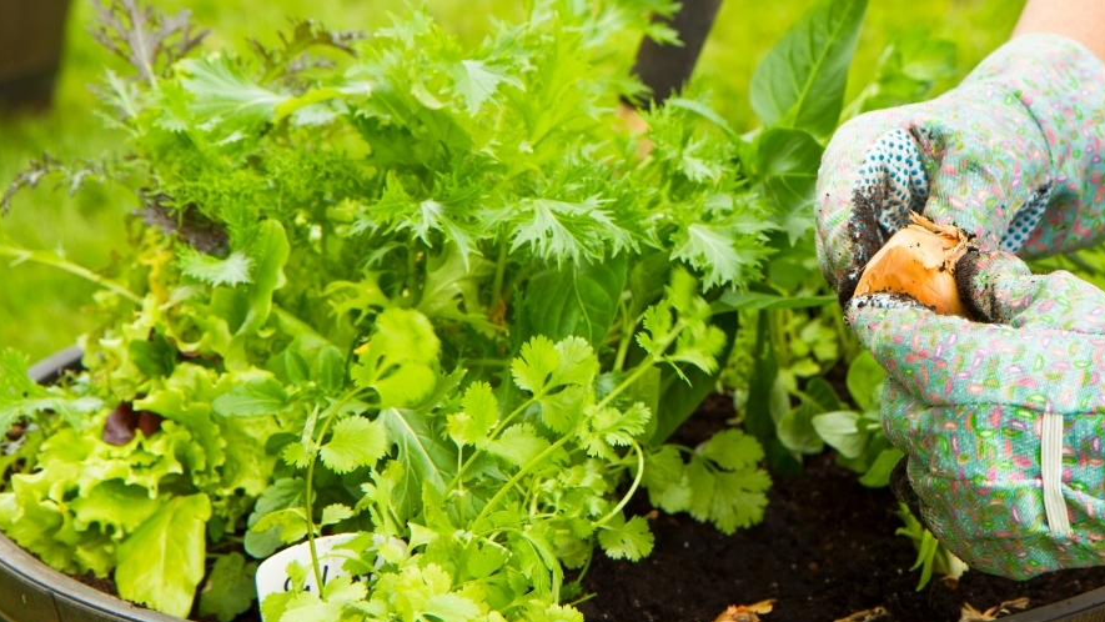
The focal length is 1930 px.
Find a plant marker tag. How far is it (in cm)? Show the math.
Position in the image: (304, 556)
Edges: (256, 590), (398, 538)
Apparent size = √((398 - 256)² + (590 - 538)²) = 151 px
Real size ≈ 6.6 cm
Distance from the camera = focal length · real size / apparent size = 1930 · 6.6 / 151 = 84.4 cm
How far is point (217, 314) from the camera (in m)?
0.922
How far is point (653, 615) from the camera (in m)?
0.901
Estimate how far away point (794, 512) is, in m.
1.006
